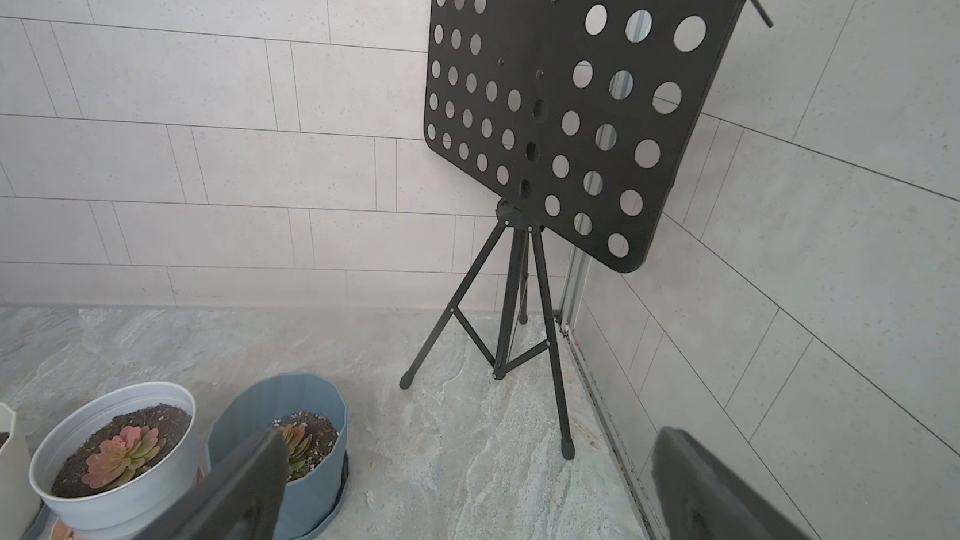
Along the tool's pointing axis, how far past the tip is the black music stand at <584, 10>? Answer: about 339 millimetres
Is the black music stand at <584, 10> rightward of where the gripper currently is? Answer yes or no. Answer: yes
